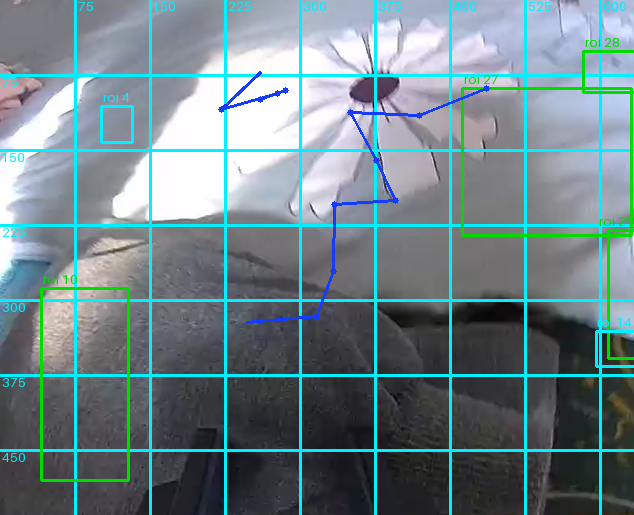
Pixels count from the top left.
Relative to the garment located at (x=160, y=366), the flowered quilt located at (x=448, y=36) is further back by 19.8 centimeters.
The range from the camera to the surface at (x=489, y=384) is 14.5 centimeters.
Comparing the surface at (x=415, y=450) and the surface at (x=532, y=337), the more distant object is the surface at (x=532, y=337).
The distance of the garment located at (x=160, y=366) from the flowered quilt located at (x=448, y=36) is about 30.2 centimeters.
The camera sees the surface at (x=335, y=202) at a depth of 23.3 centimeters.
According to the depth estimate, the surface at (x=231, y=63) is 38.3 centimeters from the camera.
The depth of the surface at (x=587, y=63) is 25.9 centimeters.
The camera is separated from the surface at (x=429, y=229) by 20.9 centimeters.
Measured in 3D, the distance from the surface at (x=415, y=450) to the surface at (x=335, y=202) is 14.2 centimeters.
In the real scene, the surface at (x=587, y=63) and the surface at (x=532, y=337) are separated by 20.0 centimeters, point to point.
